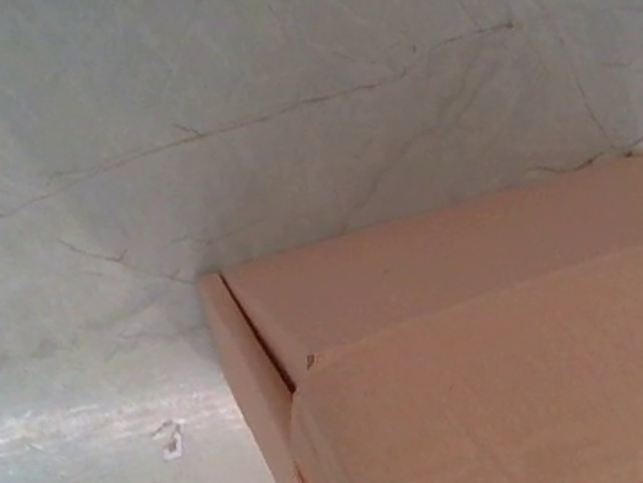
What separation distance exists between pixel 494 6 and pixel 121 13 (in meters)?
0.104

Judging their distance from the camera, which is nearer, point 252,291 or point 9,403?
point 252,291

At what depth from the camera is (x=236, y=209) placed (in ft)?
0.652

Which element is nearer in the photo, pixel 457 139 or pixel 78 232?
pixel 78 232

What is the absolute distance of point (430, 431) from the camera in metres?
0.091

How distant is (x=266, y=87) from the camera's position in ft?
0.633

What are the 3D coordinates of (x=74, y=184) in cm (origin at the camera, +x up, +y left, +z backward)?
(1.4, 6.2, -18.5)

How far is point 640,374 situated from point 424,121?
0.407 feet

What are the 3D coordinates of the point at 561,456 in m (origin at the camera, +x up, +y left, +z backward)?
(-0.027, -0.030, -0.086)

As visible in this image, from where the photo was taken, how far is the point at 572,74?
22.0 cm

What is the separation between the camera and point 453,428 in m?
0.092

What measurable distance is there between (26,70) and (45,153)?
20 mm

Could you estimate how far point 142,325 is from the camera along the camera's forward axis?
7.82 inches

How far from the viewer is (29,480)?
20.0 centimetres

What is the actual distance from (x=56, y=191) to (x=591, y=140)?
0.163 m

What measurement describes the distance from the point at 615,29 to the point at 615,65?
11mm

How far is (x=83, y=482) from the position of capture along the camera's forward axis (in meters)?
0.205

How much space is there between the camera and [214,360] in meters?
0.208

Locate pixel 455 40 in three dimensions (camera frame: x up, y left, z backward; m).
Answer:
(0.058, -0.039, -0.205)

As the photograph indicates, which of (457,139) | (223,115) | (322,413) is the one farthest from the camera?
(457,139)

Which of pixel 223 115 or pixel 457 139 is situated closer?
pixel 223 115

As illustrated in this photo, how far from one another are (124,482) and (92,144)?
0.099m

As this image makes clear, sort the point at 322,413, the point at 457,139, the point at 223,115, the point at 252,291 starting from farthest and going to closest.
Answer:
the point at 457,139, the point at 223,115, the point at 252,291, the point at 322,413
